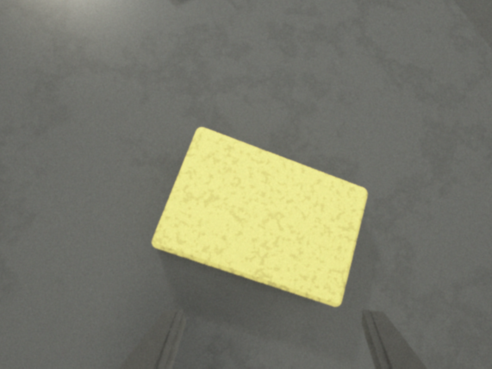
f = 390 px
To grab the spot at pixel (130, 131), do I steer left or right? left
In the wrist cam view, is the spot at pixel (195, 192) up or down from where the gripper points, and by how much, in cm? up by 0.9
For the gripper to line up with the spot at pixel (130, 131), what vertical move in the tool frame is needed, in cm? up by 3.4
